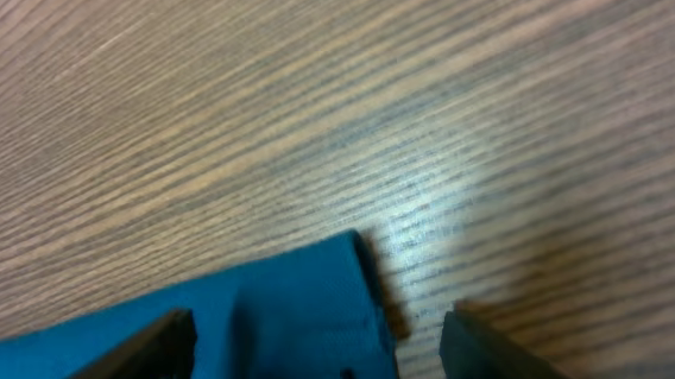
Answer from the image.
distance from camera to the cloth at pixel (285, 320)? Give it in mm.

115 mm

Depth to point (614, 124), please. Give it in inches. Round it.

4 in

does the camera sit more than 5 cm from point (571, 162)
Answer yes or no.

Yes

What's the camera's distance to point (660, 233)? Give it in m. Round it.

0.09 m

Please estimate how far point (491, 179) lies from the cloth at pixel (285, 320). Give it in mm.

72 mm

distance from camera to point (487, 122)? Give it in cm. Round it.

11 cm

